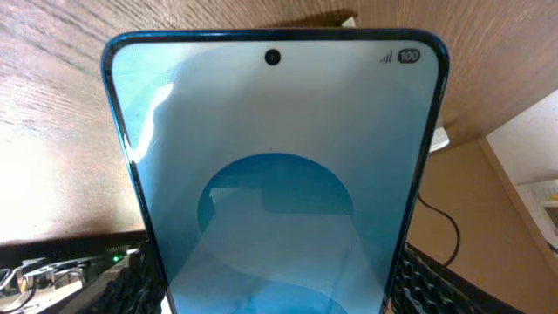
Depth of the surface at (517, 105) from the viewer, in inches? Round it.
19 inches
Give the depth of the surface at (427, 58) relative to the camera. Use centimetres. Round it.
6 centimetres
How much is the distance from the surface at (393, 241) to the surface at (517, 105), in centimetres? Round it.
56 centimetres
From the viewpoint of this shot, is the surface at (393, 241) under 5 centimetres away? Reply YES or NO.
NO
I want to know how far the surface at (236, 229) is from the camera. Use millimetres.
83 millimetres
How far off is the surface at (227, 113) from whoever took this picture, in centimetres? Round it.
7 centimetres
